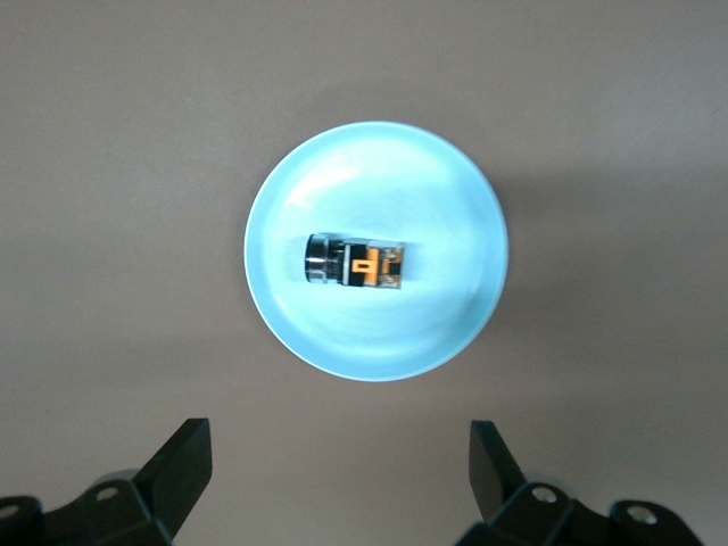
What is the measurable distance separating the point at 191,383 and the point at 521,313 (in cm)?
26.7

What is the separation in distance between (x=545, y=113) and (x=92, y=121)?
32.4cm

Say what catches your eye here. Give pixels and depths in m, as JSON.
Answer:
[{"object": "switch", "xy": [355, 262], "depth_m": 0.295}, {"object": "plate", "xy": [455, 307], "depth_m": 0.330}]

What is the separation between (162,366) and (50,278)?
11.0cm

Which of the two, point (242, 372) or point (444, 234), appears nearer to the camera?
point (444, 234)

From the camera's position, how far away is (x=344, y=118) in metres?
0.31

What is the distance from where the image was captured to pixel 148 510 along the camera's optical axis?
0.10m

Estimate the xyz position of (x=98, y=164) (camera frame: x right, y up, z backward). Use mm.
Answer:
(-199, 84, -323)

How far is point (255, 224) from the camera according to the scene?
0.31 m

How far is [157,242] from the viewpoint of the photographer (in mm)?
333

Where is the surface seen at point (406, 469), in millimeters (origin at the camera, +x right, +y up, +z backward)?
(32, -159, -365)

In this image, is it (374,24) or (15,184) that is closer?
(374,24)

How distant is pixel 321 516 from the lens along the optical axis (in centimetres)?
37.7

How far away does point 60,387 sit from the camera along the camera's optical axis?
0.36m

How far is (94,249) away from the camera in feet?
1.10

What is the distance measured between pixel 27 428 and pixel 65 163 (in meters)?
0.23

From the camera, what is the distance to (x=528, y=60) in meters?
0.30

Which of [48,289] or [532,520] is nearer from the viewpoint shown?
[532,520]
